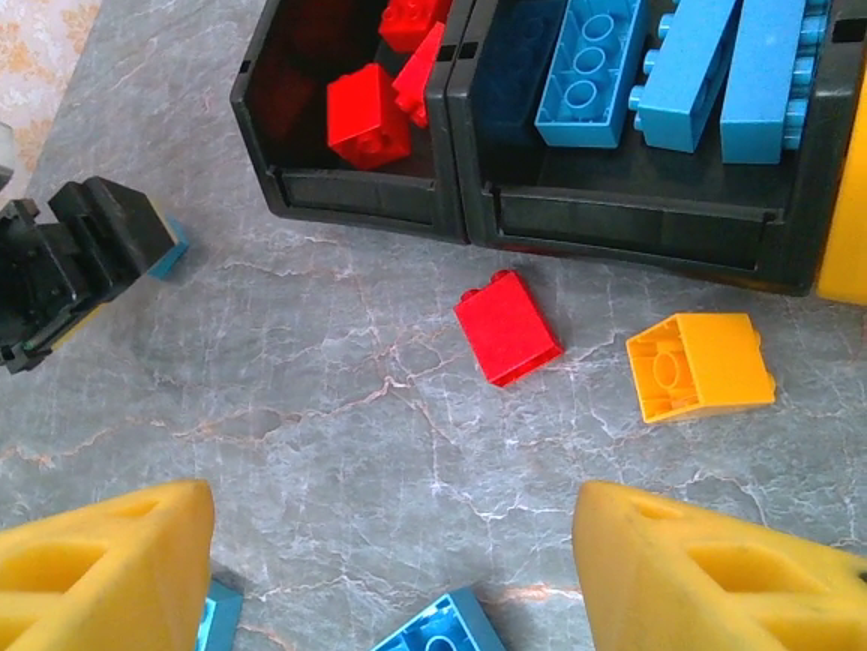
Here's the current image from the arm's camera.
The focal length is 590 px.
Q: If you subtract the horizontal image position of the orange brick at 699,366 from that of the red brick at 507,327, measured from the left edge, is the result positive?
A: no
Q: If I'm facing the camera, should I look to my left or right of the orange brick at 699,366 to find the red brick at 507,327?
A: right
